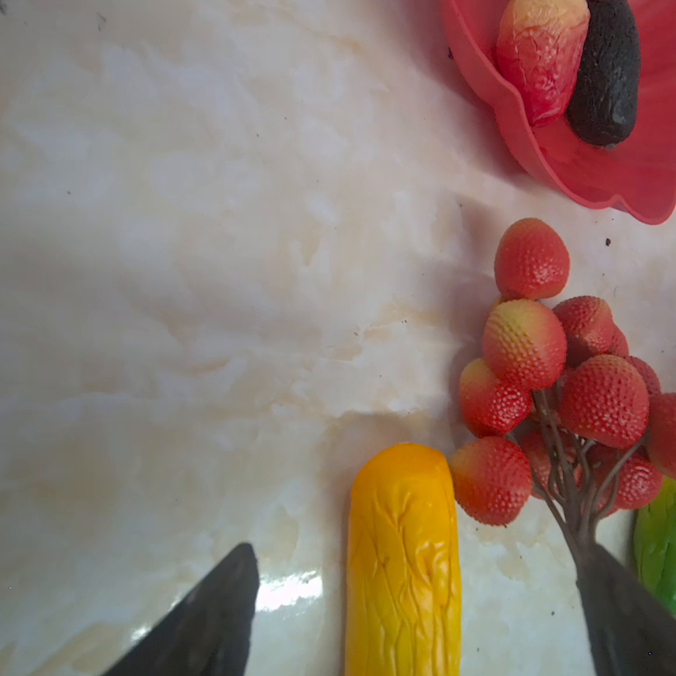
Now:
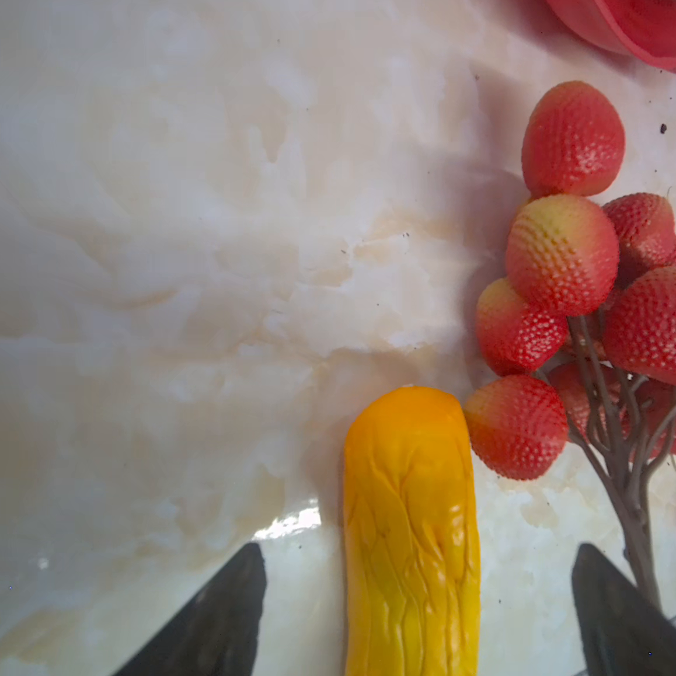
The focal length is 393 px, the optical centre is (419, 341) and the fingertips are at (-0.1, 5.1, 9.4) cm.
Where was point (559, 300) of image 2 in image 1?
[522, 378]
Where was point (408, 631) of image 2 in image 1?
[400, 652]
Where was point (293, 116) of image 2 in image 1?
[324, 233]
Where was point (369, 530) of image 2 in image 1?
[372, 561]
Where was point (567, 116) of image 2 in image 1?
[526, 243]
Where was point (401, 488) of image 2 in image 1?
[399, 524]
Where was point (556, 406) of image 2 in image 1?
[522, 462]
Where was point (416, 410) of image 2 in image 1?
[411, 461]
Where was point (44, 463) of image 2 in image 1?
[114, 495]
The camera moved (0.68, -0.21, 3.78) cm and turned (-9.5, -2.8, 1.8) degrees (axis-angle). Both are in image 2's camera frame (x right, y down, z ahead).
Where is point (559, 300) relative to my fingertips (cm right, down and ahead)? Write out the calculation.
Same point in image 1: (522, 378)
Lens distortion: small
Without the rotation = (522, 378) rotated by (9.5, 2.8, -1.8) degrees = (543, 309)
Shift in x = 543 - 559 = -16 px
Pixels from centre = 543 - 419 = 124 px
Depth = (focal length * move right - pixels from centre * move ahead) / shift = (393 * 0.68 - 124 * 3.78) / (-16) = (267.24 - 468.72) / (-16) = -201.48 / (-16) = 12.6 cm
Right of the camera = (x - centre x) * depth / focal length = (559 - 419) * 12.6 / 393 = 4.5 cm
Down from the camera = (y - centre y) * depth / focal length = (300 - 341) * 12.6 / 393 = -1.3 cm
From the fingertips = (right, down, depth) - fingertips = (4.5, -1.3, 12.6) - (-0.1, 5.1, 9.4) = (4.6, -6.4, 3.2) cm
Would the fingertips close on that exact spot? no
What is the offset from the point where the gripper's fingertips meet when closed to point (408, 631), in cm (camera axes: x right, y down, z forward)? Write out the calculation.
Same point in image 1: (400, 652)
Lens distortion: small
Without the rotation = (400, 652) rotated by (9.5, 2.8, -1.8) degrees = (428, 558)
Shift in y = 558 - 631 = -73 px
Pixels from centre = 558 - 341 = 217 px
Depth = (focal length * move down - pixels from centre * move ahead) / shift = (393 * (-0.21) - 217 * 3.78) / (-73) = (-82.53 - 820.26) / (-73) = -902.79 / (-73) = 12.4 cm
Right of the camera: about -0.3 cm
Down from the camera: about 8.6 cm
From the fingertips = (right, down, depth) - fingertips = (-0.3, 8.6, 12.4) - (-0.1, 5.1, 9.4) = (-0.2, 3.5, 3.0) cm
Would the fingertips close on that exact spot? no
